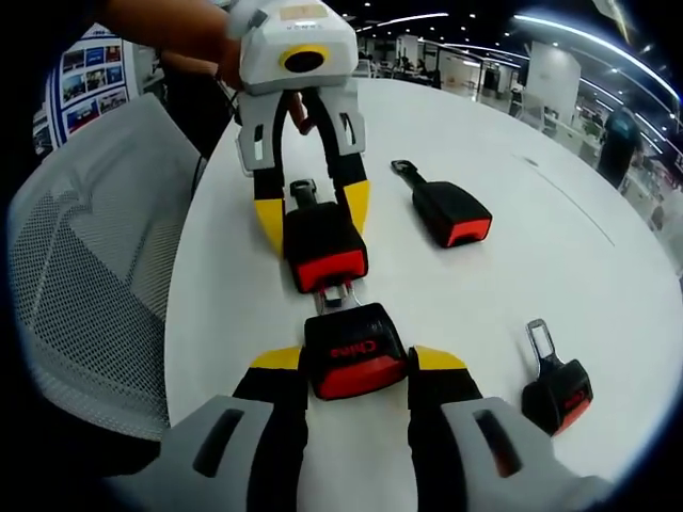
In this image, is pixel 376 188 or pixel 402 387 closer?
pixel 402 387

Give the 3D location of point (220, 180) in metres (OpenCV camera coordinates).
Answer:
(-0.191, -0.107, 0.288)

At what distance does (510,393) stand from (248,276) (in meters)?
0.21

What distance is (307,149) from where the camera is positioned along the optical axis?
0.33 m

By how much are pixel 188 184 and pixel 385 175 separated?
0.31 meters

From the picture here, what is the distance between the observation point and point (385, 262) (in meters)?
0.17

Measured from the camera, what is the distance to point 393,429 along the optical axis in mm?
94

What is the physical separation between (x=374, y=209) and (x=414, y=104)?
0.64 meters

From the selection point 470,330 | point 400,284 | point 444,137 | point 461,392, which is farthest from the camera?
point 444,137

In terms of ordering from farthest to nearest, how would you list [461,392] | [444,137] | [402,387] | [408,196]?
[444,137], [408,196], [402,387], [461,392]

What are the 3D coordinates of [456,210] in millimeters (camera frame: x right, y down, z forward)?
(90, -35, 171)

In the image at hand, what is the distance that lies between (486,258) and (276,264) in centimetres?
17.8

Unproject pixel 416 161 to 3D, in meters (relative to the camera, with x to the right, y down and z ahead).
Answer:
(0.097, -0.129, 0.295)

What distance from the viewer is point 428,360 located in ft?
0.30

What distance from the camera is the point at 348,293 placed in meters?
0.15

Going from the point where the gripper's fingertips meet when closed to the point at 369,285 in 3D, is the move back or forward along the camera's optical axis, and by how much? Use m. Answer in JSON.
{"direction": "forward", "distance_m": 0.035}

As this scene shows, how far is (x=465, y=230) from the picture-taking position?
17.0cm

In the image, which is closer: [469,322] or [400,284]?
[469,322]

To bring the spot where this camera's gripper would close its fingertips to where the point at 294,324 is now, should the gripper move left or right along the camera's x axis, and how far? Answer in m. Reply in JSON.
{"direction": "left", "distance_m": 0.040}

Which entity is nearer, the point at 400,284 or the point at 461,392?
the point at 461,392

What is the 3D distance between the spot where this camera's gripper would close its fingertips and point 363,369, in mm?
28

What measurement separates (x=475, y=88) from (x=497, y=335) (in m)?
5.97

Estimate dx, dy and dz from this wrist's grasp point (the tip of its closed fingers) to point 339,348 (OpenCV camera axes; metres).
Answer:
(-0.008, -0.014, -0.019)

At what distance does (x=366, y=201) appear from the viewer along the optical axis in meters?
0.18

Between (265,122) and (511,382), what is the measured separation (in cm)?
24.5

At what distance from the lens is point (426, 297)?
0.15m

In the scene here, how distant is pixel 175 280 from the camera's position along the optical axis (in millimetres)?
167
